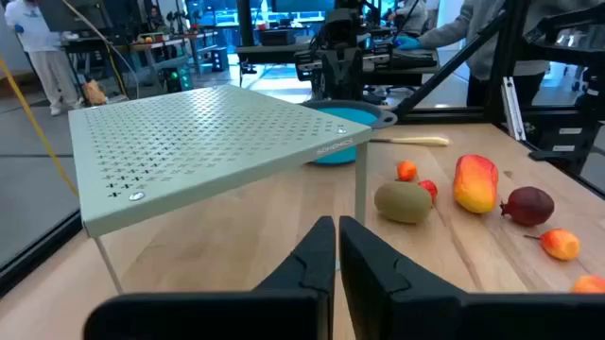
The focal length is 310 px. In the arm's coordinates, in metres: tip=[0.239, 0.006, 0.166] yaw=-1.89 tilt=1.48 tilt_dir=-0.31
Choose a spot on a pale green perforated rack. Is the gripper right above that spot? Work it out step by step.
Pale green perforated rack: at (209, 142)
Going straight down, the gripper lands: below the image
Error right in the image ≈ -0.098 m
Error up in the image ≈ 0.166 m
Image right, in the arm's axes = (cos(yaw), sin(yaw)) = (cos(-1.89), sin(-1.89)) = (-0.314, -0.949)
Image up, in the arm's axes = (-sin(yaw), cos(yaw)) = (0.949, -0.314)
Move = error right · image right + error up · image up = -0.098 · (-0.314, -0.949) + 0.166 · (0.949, -0.314) = (0.188, 0.041) m
Target = tip + move = (0.239, 0.006) + (0.188, 0.041) = (0.427, 0.047) m
Distance to move = √(0.188² + 0.041²) = 0.192 m
Lined up (within 0.02 m)? 0.192 ≥ 0.02, so no
